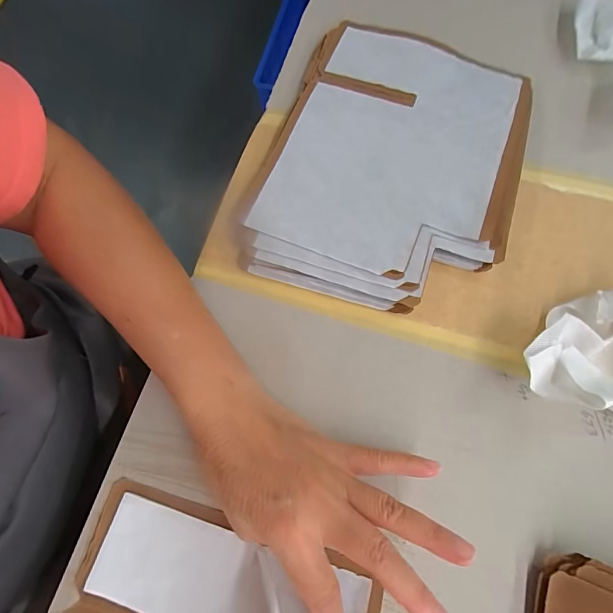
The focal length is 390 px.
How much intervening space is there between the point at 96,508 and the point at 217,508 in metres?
0.084

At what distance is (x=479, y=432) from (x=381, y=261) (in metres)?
0.144

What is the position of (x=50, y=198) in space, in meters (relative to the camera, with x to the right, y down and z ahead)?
(-0.162, -0.068, 0.244)

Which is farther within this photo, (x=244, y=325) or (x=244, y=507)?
(x=244, y=325)

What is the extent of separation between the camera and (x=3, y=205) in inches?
9.34

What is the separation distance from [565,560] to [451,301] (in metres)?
0.182

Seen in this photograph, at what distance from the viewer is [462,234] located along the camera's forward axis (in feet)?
1.009

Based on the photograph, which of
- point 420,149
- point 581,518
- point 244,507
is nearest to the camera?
point 244,507

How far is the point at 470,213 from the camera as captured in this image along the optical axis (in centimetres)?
31.2

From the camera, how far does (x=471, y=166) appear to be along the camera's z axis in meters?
0.323

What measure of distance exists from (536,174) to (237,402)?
0.319 meters

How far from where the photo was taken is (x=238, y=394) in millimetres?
251

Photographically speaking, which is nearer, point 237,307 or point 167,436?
point 167,436

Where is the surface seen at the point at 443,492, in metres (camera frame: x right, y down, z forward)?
(0.093, 0.126, 0.262)

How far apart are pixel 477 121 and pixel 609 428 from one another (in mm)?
265

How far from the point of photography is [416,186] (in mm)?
324

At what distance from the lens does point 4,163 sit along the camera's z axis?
223 mm

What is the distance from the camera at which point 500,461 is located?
0.882 feet

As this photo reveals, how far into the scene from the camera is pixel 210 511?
0.266m

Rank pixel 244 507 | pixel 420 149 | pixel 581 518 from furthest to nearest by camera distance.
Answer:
pixel 420 149
pixel 581 518
pixel 244 507

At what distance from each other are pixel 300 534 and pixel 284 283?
0.177 meters

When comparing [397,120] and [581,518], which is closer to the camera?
[581,518]

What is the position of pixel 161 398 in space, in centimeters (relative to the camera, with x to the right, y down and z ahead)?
(-10.8, 6.9, 28.6)
